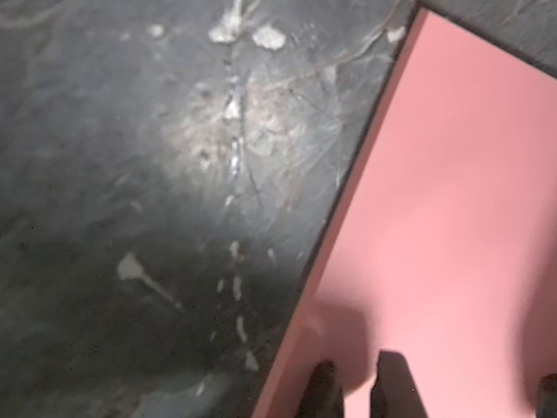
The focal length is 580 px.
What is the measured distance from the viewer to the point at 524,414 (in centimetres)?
12.4

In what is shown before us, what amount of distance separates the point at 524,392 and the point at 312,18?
0.089 m

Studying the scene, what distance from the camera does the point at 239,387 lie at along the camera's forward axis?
3.72 inches

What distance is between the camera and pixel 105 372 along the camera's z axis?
0.082m

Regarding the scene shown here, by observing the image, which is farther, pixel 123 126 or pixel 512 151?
pixel 512 151

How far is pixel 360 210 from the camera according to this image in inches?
3.54

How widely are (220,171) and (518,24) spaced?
0.182 ft

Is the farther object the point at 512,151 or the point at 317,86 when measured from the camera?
the point at 512,151

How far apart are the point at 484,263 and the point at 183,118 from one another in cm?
6.4

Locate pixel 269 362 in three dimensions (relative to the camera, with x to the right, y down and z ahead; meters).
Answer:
(-0.001, 0.020, 0.095)

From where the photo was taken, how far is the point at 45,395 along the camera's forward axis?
7.9cm

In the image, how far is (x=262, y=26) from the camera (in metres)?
0.070

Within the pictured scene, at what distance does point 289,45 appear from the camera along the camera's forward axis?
73 millimetres

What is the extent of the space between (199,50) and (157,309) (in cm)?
3.2

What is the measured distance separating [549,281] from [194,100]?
0.084 metres

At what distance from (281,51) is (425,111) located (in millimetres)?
27

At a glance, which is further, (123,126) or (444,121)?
(444,121)

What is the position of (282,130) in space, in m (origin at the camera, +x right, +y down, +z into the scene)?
(0.001, -0.010, 0.078)

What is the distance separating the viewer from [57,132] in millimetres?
65

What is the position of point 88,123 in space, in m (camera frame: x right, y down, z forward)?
(-0.020, -0.009, 0.066)

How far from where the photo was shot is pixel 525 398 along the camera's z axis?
12.3 centimetres
